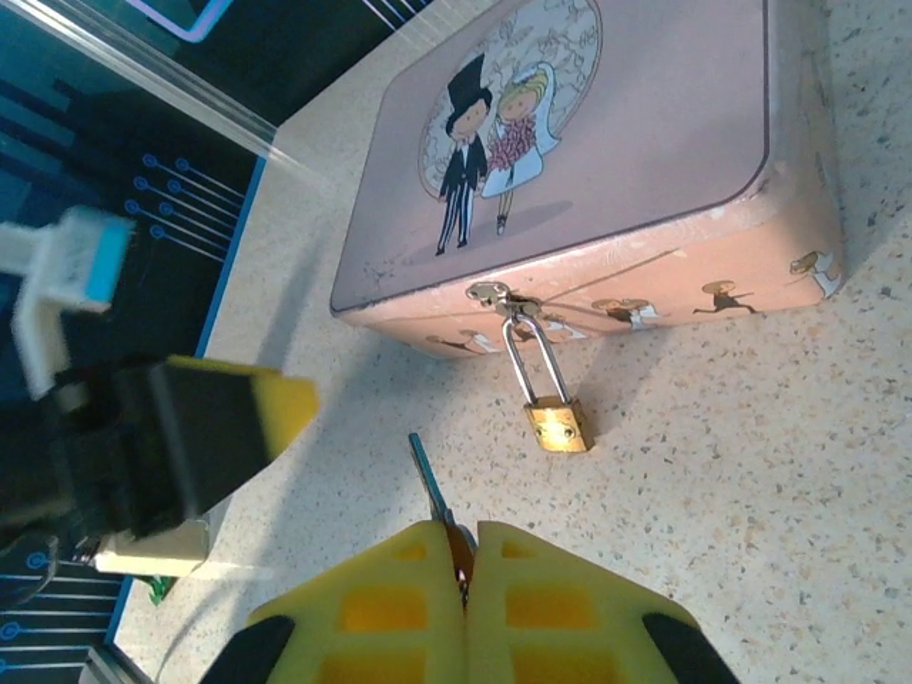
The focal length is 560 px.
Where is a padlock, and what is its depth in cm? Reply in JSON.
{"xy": [556, 416], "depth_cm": 26.6}
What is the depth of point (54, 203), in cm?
68.7
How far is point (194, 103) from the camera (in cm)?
79.7
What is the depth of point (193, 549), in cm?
52.1
